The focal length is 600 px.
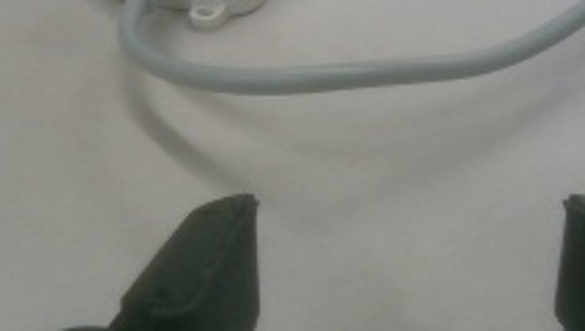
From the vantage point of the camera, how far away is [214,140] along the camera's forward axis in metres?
0.20

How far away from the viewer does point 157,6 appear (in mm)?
251

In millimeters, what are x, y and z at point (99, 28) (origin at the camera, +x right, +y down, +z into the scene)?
(-75, -54, 246)

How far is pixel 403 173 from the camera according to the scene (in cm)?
17.6

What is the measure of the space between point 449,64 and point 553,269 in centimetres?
6.4

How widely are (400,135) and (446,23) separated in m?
0.06

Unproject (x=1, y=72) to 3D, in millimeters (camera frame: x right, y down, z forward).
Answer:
(-106, -34, 234)

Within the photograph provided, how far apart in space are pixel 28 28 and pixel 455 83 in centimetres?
17.1

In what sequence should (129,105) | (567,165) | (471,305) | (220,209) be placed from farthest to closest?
(129,105) → (567,165) → (471,305) → (220,209)

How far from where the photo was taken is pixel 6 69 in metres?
0.23

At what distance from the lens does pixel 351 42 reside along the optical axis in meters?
0.22

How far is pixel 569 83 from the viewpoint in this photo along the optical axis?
0.19 meters

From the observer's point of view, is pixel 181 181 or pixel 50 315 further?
pixel 181 181

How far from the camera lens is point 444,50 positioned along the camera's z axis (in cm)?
21.3

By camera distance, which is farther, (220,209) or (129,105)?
(129,105)

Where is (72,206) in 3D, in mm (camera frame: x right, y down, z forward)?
(-65, 12, 184)

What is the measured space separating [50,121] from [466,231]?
0.14m

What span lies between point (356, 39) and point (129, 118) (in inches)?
3.38

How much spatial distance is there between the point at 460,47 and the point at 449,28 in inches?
0.47

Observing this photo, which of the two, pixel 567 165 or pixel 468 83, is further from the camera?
pixel 468 83

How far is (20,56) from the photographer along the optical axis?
0.24 meters

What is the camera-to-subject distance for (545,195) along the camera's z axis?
6.46 inches

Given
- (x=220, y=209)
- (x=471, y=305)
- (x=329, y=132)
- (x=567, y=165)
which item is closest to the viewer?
(x=220, y=209)
